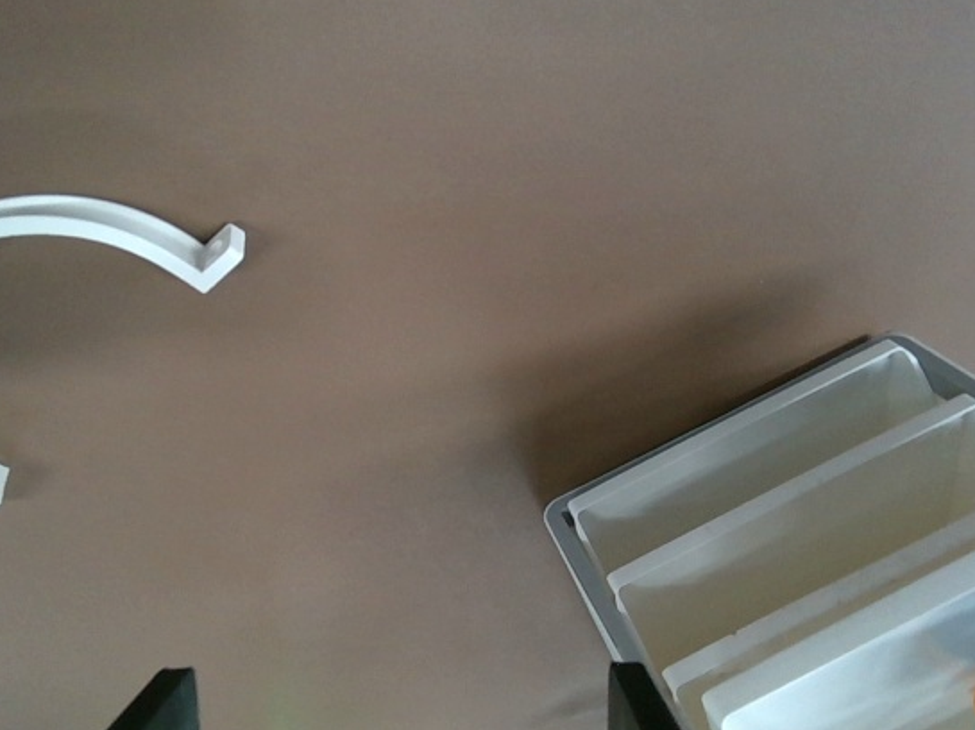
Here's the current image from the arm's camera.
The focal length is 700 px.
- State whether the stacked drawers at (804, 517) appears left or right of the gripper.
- right
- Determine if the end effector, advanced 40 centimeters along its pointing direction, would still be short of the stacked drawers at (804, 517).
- no
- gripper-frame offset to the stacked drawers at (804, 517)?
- right by 22.6 centimeters / down by 2.3 centimeters / forward by 25.8 centimeters
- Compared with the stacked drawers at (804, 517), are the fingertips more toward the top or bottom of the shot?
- bottom
